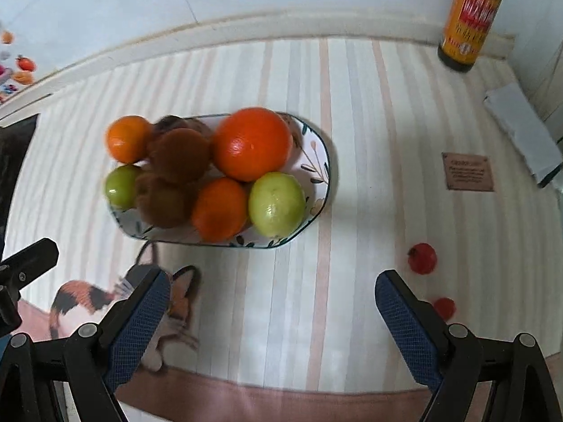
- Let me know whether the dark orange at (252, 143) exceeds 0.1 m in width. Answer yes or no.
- No
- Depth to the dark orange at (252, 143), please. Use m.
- 0.252 m
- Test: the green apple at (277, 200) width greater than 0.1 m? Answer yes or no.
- No
